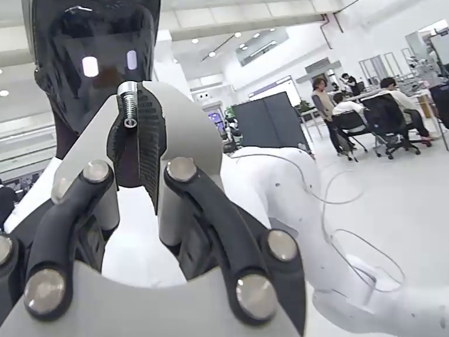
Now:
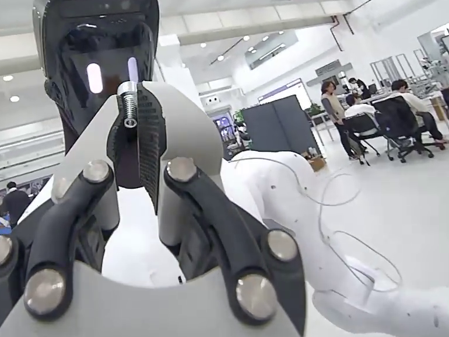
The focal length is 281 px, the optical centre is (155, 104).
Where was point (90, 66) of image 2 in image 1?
[86, 58]
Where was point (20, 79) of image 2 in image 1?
[9, 73]
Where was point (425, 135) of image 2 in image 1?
[412, 132]
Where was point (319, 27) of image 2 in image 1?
[310, 25]
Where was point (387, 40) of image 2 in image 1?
[376, 39]
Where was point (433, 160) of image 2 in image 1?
[420, 157]
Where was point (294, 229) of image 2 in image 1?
[297, 228]
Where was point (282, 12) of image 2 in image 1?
[273, 9]
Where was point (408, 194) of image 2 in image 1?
[396, 190]
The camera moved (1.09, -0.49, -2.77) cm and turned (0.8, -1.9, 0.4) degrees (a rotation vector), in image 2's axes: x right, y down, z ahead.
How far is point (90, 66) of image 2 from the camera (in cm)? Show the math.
Match in image 1: (86, 58)
Lens distortion: small
With the camera's turn undone = (86, 58) rotated by (-0.8, 1.9, -0.4) degrees = (96, 63)
Shift in x = 96 - 90 = 6 px, too small to triangulate
Depth: about 33.7 cm
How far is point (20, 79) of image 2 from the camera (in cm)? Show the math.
Match in image 1: (9, 73)
Lens distortion: small
With the camera's turn undone = (9, 73) rotated by (-0.8, 1.9, -0.4) degrees = (21, 78)
Shift in x = 21 - 20 = 1 px, too small to triangulate
Depth: about 524.8 cm
